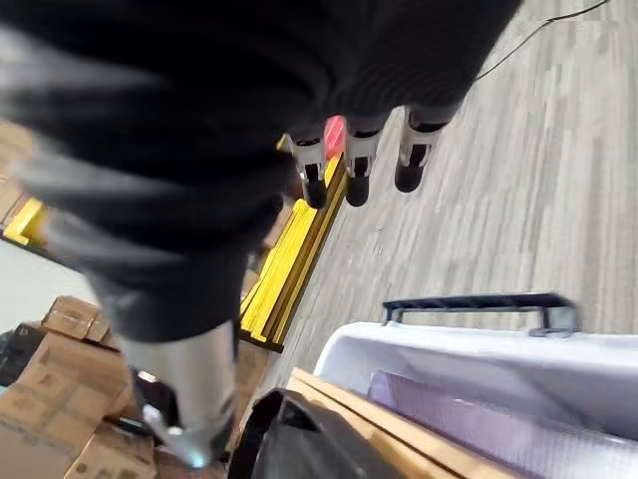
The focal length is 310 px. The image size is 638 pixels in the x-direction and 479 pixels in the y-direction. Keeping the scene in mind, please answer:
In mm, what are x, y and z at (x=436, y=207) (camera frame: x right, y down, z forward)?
(485, -177, 1148)

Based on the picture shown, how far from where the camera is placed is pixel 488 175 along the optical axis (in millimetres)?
1012

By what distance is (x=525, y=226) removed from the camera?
0.826 m

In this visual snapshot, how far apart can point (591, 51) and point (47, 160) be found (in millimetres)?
1376

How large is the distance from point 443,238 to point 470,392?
86.4 centimetres

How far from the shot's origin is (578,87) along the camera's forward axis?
0.890 meters

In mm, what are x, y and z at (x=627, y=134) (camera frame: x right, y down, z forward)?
(760, -285, 720)

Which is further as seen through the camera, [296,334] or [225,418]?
[296,334]

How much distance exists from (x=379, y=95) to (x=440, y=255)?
40.20 inches

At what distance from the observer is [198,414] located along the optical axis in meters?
0.129

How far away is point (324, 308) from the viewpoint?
1.432 meters

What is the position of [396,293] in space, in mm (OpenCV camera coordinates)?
(322, 135, 1091)

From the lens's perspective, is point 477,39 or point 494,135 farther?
point 494,135

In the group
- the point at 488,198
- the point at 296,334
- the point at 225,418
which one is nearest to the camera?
the point at 225,418

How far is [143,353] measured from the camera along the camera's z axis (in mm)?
105

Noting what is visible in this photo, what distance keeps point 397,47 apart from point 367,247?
1343 millimetres

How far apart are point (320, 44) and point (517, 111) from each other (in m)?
1.289

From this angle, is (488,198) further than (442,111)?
Yes

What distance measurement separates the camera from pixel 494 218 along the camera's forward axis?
0.918 meters

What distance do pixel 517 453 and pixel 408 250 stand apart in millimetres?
987

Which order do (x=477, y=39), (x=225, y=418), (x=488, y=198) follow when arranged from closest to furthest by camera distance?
1. (x=477, y=39)
2. (x=225, y=418)
3. (x=488, y=198)

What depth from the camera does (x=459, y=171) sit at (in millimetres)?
1142

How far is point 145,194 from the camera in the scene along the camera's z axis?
0.069 metres
